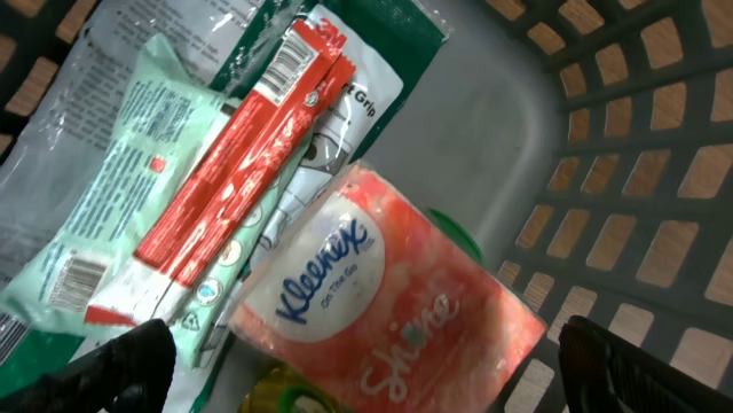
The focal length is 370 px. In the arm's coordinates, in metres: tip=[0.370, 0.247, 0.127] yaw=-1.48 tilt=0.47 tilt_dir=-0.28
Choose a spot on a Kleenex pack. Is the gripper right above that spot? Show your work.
Kleenex pack: pixel (389, 304)
Going straight down, the gripper lands at: (363, 338)
Error right in the image: about 0.006 m
Error up in the image: about 0.010 m
Image right, in the arm's axes = (cos(yaw), sin(yaw)) = (cos(-1.48), sin(-1.48)) = (0.091, -0.996)
Image up, in the arm's axes = (-sin(yaw), cos(yaw)) = (0.996, 0.091)
Move = error right * image right + error up * image up = 0.006 * (0.091, -0.996) + 0.010 * (0.996, 0.091) = (0.011, -0.005) m
New position = tip + move = (0.370, 0.247) + (0.011, -0.005) = (0.381, 0.242) m
Length of the move = sqrt(0.011^2 + (-0.005)^2) = 0.012 m
Lined up (within 0.02 m)? 0.012 < 0.02, so yes
